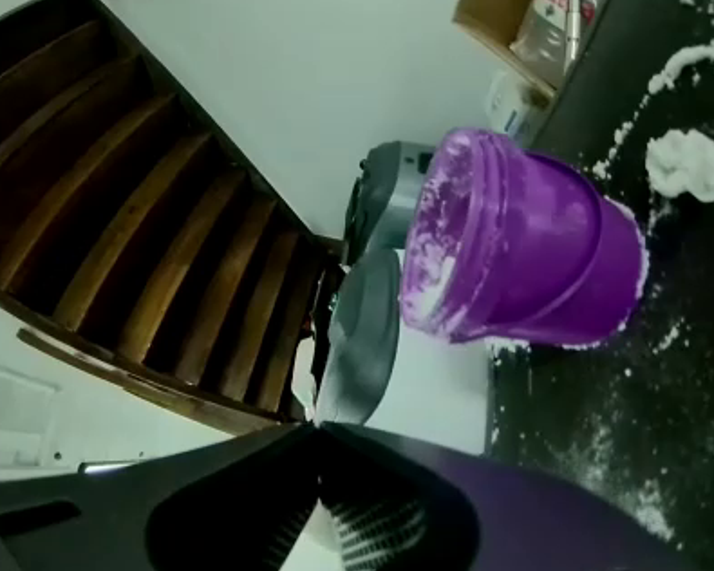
the spot at pixel (149,197) to the tub @ (517,244) straight line: 129 cm
the tub @ (517,244) range from camera: 14 cm
the spot at pixel (440,253) camera distance: 30 cm
the spot at pixel (367,129) camera depth: 117 cm
